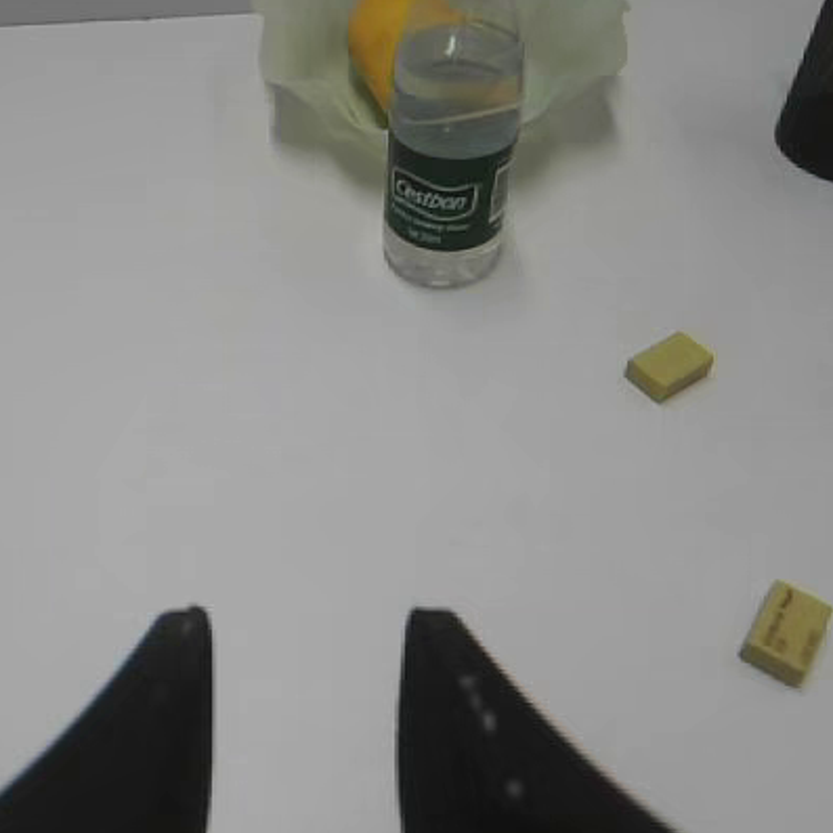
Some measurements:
> Looking at this photo, which side of the yellow eraser near (x=787, y=634) holds the bottle near (x=460, y=51), left or right?
Left
> In top-left-origin pixel coordinates, is the y of the bottle near (x=460, y=51) minus the y of the yellow eraser near (x=787, y=634) negative or positive?
Negative
> Which side of the yellow eraser near (x=787, y=634) is its far side from the gripper, right or left, as the camera sees it?
Right
> If a printer prints this photo starting from its bottom edge, which of the yellow eraser near (x=787, y=634) or the bottle near (x=460, y=51) gets printed first?
The yellow eraser
